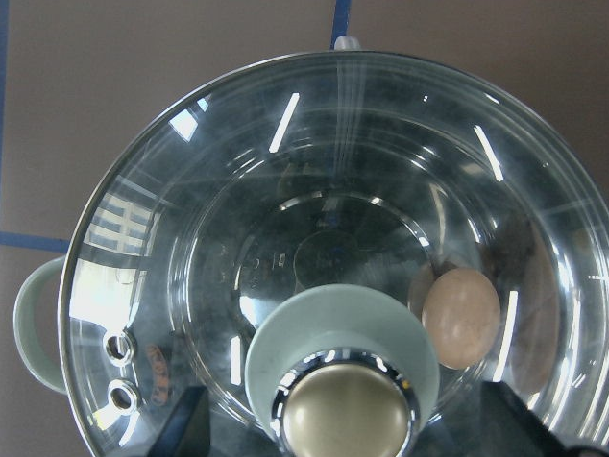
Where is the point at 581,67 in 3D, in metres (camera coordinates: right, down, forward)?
(0.191, -0.111, 0.301)

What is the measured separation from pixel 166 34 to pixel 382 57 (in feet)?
0.655

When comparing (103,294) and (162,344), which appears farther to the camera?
(162,344)

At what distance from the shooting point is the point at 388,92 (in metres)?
0.189

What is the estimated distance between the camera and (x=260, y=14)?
30.7 cm

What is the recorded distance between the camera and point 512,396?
0.121m

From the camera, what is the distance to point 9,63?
1.049 ft

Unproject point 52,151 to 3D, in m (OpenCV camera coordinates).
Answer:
(-0.184, -0.056, 0.325)

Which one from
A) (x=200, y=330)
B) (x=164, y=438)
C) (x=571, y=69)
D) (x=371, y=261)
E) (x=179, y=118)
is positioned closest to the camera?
(x=164, y=438)

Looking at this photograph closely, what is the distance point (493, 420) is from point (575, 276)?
0.102 meters

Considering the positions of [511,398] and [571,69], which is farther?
[571,69]

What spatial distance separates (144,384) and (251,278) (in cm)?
8.9

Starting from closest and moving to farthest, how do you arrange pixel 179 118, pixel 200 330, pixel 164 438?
1. pixel 164 438
2. pixel 179 118
3. pixel 200 330

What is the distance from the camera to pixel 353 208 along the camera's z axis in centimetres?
26.9

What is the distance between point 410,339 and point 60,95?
30.2cm

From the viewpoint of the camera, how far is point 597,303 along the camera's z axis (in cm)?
18.8

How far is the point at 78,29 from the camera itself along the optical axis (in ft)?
1.032

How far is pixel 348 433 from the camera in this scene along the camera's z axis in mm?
126

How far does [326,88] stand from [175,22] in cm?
17.7

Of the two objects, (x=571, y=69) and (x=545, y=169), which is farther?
(x=571, y=69)

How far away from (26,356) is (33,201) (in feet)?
0.523

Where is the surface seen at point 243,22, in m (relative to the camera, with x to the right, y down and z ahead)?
(-0.042, -0.143, 0.308)

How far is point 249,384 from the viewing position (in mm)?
153
